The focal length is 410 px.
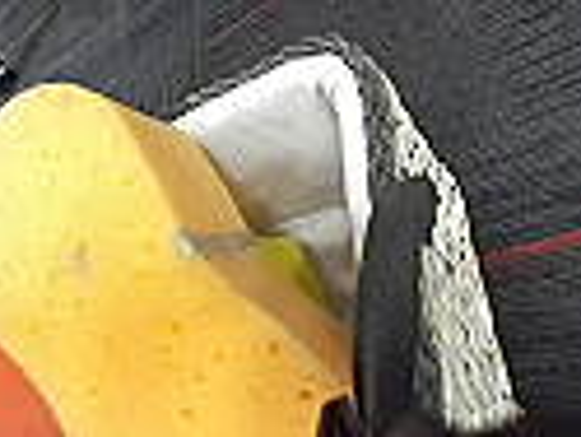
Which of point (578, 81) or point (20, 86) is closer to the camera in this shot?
point (578, 81)

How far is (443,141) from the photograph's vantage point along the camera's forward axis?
1.026ft

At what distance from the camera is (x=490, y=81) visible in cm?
30.3

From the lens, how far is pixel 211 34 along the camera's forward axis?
0.484 meters

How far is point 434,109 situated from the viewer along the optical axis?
12.67 inches

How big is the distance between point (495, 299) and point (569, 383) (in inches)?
2.43

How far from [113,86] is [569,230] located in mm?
566

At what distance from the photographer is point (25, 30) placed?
775 mm

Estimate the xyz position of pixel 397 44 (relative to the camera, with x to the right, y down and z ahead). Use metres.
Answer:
(0.092, -0.150, 0.350)

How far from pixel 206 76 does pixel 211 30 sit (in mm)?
61

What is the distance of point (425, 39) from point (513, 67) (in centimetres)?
7.6

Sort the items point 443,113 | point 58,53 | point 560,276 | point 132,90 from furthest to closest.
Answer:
1. point 58,53
2. point 132,90
3. point 443,113
4. point 560,276

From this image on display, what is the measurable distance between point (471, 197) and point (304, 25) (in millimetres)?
243

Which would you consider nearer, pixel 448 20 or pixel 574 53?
pixel 574 53

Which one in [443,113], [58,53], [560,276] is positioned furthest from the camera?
[58,53]

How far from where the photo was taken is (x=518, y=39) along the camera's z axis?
298mm

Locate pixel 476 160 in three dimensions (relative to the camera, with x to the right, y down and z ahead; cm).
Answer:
(13.6, -4.2, 29.7)

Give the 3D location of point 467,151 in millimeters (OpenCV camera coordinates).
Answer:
(131, -50, 302)

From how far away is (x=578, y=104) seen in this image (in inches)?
10.60

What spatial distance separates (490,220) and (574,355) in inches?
3.79

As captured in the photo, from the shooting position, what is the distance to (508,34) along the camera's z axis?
0.991 ft

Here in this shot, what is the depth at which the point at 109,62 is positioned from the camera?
0.593 m
